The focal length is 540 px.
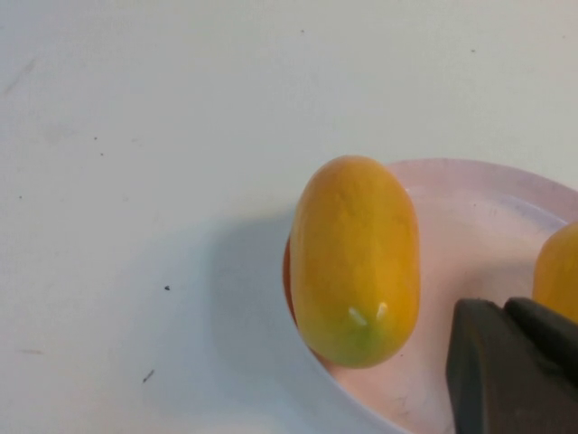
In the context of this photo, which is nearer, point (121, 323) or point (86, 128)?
point (121, 323)

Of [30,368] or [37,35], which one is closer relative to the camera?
[30,368]

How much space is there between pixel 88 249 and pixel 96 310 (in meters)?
0.04

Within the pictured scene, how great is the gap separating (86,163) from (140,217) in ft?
0.23

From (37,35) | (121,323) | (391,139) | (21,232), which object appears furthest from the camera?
(37,35)

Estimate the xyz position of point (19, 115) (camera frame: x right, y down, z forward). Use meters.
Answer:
(-0.193, -0.079, 0.399)

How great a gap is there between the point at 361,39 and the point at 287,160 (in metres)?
0.20

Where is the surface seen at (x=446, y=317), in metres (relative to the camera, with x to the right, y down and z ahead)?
(0.077, 0.045, 0.262)

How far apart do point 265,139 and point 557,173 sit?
190 millimetres

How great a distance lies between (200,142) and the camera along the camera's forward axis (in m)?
0.38

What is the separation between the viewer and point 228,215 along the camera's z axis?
12.63 inches

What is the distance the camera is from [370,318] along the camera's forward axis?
7.34 inches

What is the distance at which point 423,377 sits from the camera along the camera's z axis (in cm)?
23.9

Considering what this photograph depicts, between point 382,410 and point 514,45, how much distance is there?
15.02 inches

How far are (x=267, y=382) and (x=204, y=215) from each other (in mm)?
118

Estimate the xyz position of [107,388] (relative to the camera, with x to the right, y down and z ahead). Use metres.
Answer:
(-0.077, 0.071, 0.238)

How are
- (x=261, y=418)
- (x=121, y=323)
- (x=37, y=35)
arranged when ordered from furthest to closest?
(x=37, y=35)
(x=121, y=323)
(x=261, y=418)

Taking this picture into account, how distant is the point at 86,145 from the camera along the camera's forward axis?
37.3cm

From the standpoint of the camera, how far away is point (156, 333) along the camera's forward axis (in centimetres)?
25.9

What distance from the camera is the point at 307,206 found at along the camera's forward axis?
0.746 ft

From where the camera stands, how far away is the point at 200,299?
27.4 centimetres

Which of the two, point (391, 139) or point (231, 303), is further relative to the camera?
point (391, 139)

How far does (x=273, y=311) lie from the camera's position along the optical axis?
0.878 ft
